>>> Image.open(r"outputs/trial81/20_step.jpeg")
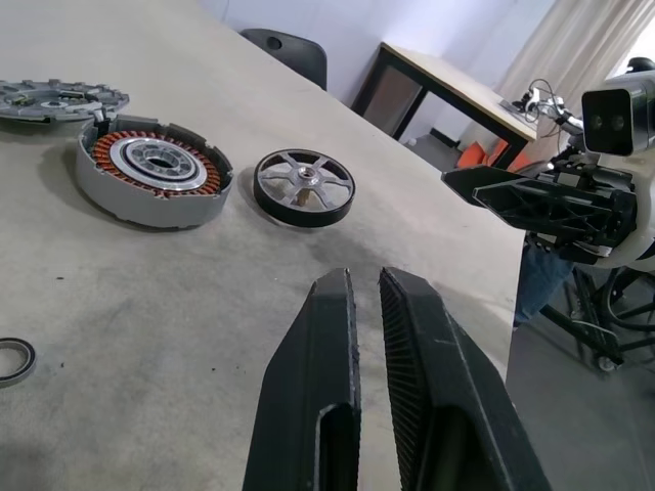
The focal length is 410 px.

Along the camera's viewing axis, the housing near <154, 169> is 23.2 cm out.
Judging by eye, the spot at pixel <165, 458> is 14.0 cm from the camera.
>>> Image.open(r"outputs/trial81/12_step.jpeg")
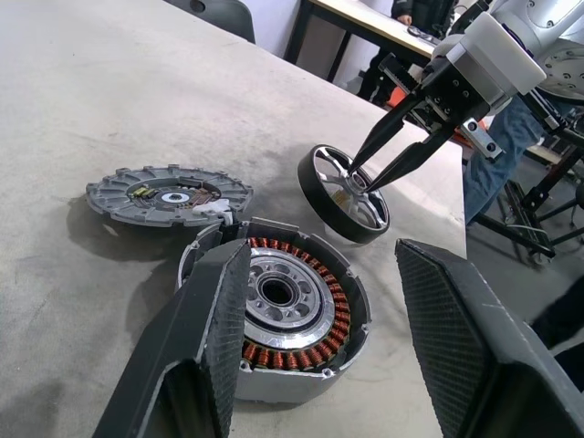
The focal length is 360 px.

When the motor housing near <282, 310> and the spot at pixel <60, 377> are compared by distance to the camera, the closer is the spot at pixel <60, 377>.
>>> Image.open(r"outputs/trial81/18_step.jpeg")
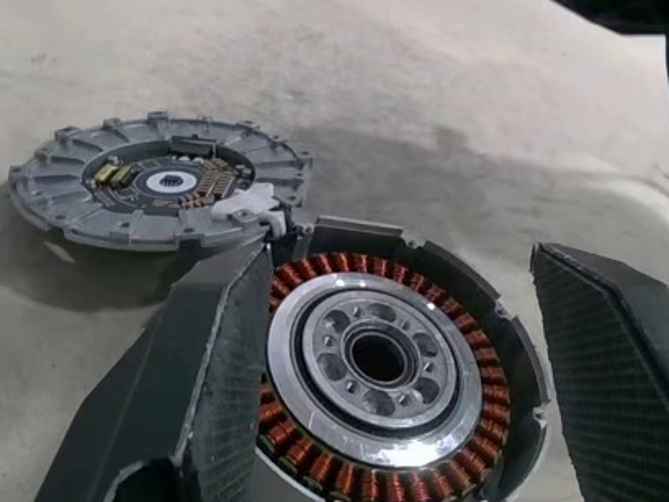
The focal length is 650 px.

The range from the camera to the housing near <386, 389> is 14.5 cm.
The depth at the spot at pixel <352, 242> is 17.7 cm.
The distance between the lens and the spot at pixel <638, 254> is 26.7 cm.
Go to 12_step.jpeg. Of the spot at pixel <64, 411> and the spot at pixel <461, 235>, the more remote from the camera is the spot at pixel <461, 235>.
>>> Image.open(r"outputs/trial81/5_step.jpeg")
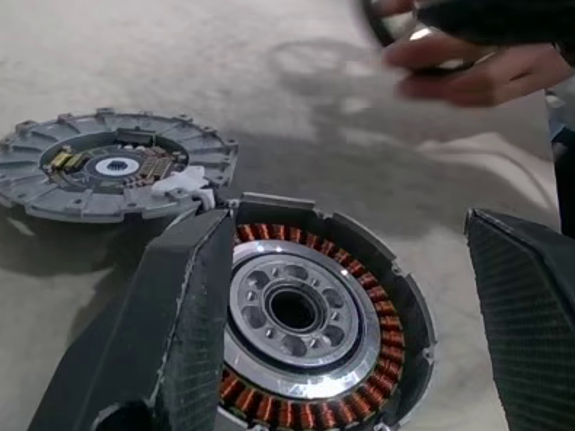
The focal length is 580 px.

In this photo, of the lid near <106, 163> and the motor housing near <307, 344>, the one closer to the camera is the motor housing.
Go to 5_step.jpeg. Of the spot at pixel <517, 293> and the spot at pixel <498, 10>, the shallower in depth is the spot at pixel <517, 293>.
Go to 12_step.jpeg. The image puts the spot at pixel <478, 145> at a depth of 23.2 cm.
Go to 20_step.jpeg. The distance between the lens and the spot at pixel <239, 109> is 41.8 cm.
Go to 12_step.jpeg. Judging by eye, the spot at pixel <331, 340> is 15.5 cm from the camera.
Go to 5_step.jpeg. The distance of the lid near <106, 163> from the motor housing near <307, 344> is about 9.3 cm.
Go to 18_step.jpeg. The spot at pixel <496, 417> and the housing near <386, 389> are 2.5 cm apart.
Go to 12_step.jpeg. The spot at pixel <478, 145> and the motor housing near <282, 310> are 17.0 cm apart.
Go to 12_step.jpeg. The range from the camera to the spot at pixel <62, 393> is 12.1 cm.
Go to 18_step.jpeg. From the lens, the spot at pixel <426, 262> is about 17.6 cm away.
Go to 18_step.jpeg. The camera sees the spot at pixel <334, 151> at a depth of 25.6 cm.
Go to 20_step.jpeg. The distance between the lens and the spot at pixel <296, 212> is 28.0 cm.
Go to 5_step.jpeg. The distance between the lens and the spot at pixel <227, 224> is 10.8 cm.
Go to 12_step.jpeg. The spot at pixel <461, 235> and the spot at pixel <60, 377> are 31.0 cm apart.
